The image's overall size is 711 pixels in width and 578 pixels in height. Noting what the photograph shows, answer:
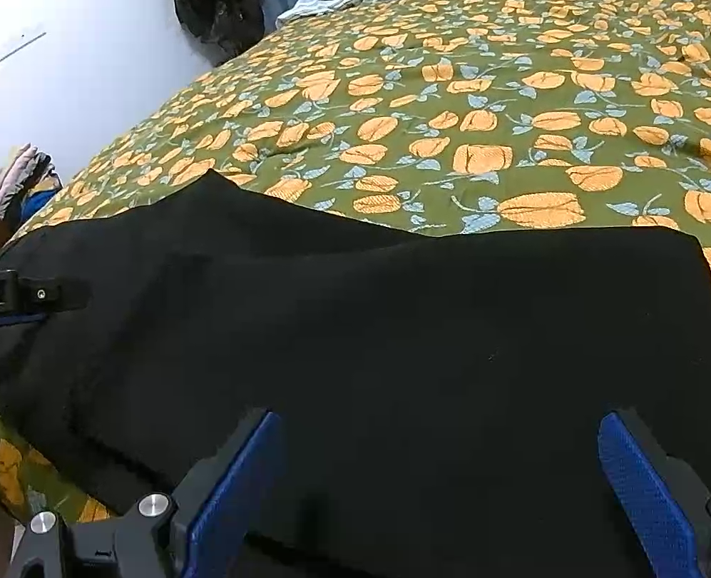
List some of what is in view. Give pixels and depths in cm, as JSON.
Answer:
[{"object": "pants", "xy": [431, 359], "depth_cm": 17.0}]

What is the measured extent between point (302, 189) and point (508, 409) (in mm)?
246

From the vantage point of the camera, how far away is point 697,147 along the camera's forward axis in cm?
26.9

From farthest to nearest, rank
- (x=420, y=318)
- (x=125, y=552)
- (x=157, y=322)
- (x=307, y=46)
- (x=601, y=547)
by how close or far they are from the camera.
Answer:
1. (x=307, y=46)
2. (x=157, y=322)
3. (x=420, y=318)
4. (x=601, y=547)
5. (x=125, y=552)

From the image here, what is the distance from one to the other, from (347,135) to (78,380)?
0.32 meters

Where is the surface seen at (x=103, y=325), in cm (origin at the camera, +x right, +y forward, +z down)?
(-17.3, 26.2, 2.3)

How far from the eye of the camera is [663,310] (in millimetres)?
139

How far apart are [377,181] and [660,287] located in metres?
0.22

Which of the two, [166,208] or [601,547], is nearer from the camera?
[601,547]

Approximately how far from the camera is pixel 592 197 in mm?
251

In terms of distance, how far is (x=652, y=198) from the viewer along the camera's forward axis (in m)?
0.23

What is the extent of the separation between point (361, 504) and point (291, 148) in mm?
378

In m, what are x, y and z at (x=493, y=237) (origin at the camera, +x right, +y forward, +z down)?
(0.062, 0.193, -0.024)

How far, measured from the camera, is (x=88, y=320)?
0.892 ft

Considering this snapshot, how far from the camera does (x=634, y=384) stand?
0.424 ft

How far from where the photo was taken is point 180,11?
6.758 ft

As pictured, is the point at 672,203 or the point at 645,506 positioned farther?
the point at 672,203

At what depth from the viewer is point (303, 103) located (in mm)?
498
